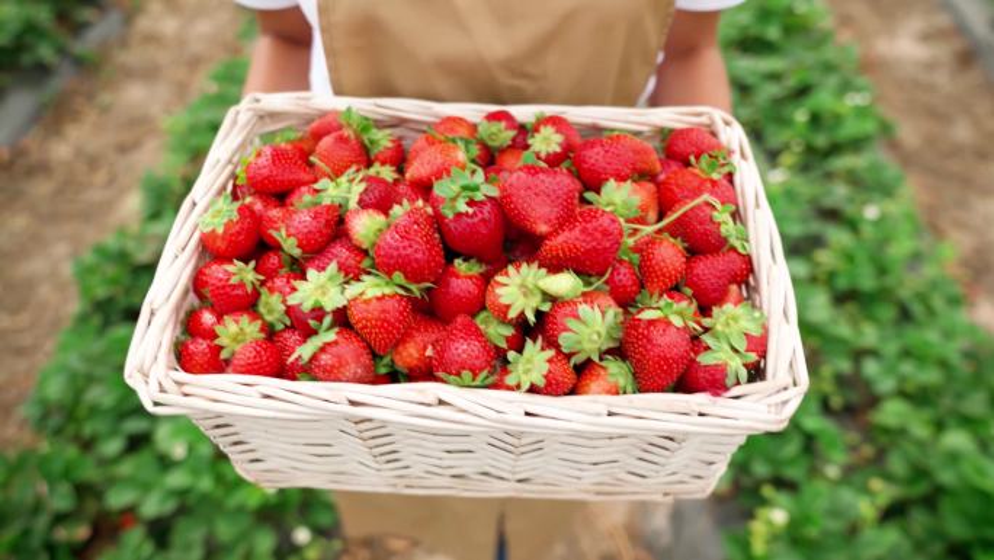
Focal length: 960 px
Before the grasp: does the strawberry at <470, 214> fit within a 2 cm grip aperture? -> nope
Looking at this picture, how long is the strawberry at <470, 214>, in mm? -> 56
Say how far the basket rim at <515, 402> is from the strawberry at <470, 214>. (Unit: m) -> 0.118
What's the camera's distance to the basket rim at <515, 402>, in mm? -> 513
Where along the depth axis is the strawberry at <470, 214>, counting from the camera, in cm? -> 56.4
